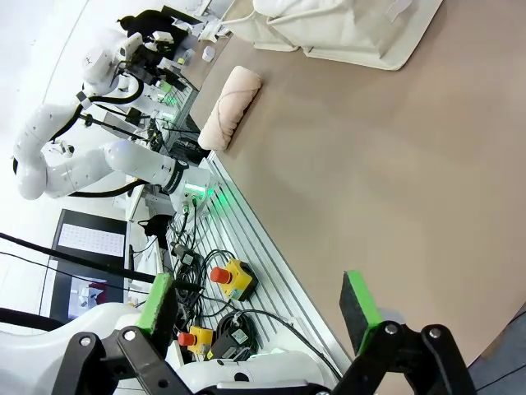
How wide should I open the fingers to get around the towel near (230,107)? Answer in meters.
0.075 meters
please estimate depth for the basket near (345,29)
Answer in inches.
13.5 inches
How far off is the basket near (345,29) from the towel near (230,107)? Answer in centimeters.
38.0 centimeters
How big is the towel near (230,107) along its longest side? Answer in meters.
0.219 meters
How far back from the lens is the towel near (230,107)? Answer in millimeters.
674 millimeters
